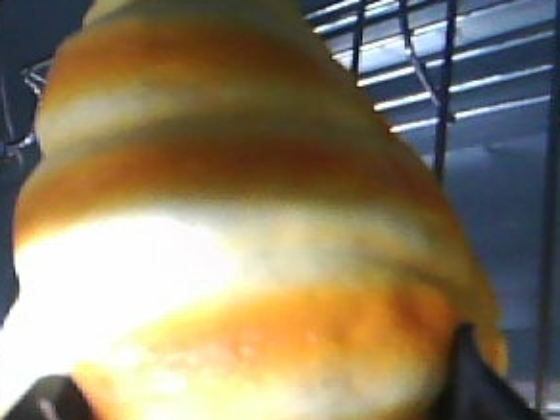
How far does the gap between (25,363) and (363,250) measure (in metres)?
0.040

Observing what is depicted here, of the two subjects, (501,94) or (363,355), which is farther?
(501,94)

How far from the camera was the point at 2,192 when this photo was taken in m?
0.284

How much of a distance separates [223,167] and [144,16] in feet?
0.076

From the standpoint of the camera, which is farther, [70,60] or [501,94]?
[501,94]

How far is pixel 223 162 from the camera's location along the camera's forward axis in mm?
102

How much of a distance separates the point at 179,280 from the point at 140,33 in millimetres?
30

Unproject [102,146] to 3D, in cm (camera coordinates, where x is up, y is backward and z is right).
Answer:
(0.7, -10.5, -2.0)

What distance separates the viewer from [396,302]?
104 millimetres

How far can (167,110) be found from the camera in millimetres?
106

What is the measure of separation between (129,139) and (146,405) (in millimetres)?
29

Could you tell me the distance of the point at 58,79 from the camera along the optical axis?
11.4 cm

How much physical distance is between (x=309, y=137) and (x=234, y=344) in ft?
0.085

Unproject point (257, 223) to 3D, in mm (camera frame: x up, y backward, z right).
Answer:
(-1, -100, -2)

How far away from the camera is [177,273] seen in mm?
99

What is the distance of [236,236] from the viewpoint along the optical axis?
0.099m

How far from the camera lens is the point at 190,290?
9.9 cm

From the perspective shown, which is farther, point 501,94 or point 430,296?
point 501,94

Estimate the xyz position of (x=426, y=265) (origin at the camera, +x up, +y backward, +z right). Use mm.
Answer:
(-6, -110, 17)

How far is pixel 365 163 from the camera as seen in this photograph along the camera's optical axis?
11.0cm

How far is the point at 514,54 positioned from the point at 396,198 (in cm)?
14.7
